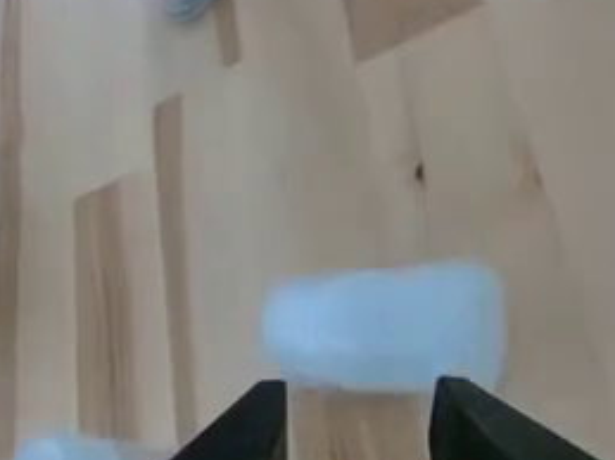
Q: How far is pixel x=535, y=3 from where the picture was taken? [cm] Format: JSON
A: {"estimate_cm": 24.3}
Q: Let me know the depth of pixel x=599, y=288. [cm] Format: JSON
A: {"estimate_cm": 20.1}
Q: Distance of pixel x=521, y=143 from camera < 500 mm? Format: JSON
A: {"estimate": true}
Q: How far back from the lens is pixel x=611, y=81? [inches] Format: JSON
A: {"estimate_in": 8.7}
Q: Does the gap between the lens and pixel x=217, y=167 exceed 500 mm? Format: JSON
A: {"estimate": false}
